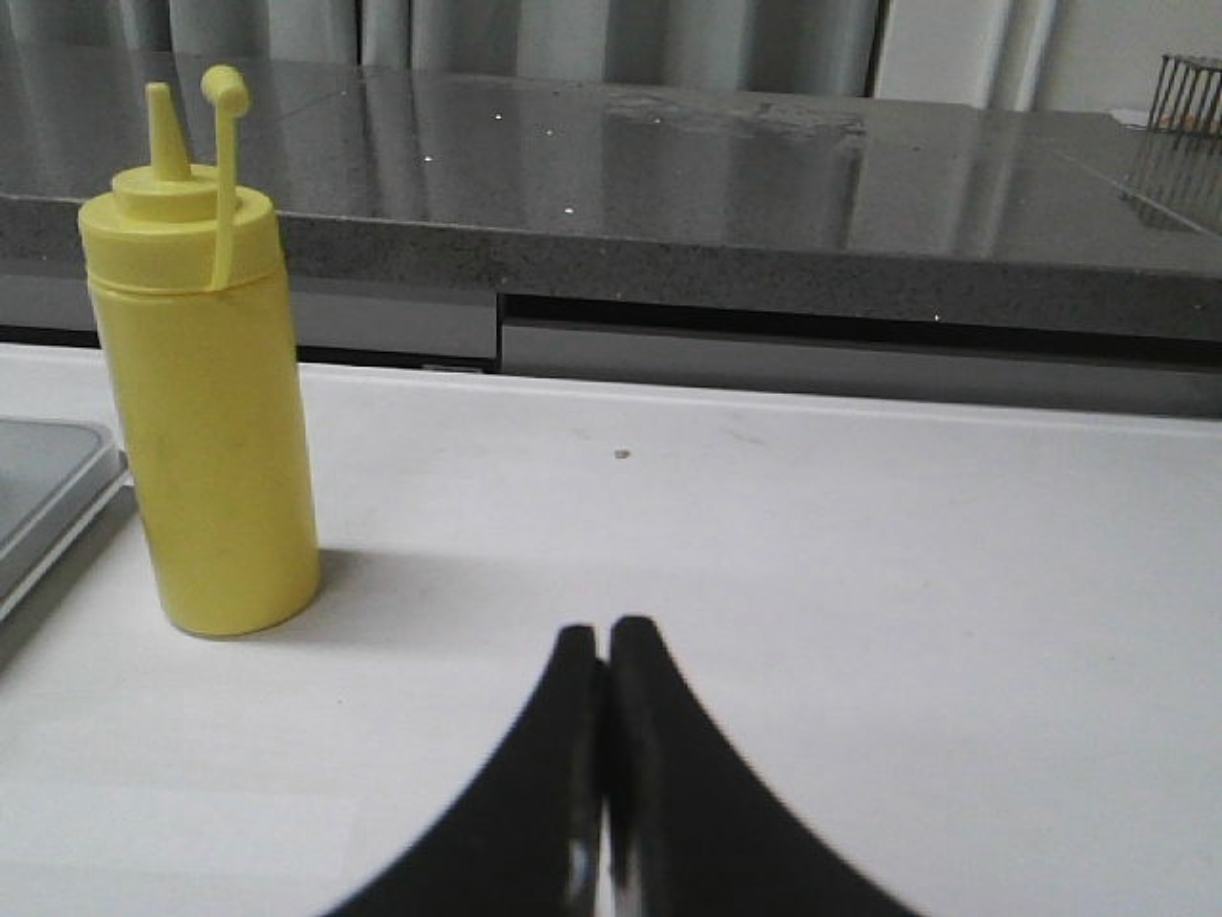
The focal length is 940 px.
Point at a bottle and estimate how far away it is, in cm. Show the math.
Location: (201, 402)
Edge pixels: (155, 85), (246, 634)
Size in pixels = sqrt((246 - 155)^2 + (634 - 85)^2) = 556 px
Real size ≈ 19.9 cm
Distance = focal length * real size / size in pixels = 940 * 19.9 / 556 = 33.6 cm
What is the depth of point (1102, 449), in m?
0.545
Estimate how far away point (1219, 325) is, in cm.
55.0
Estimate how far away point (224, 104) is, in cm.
23.8
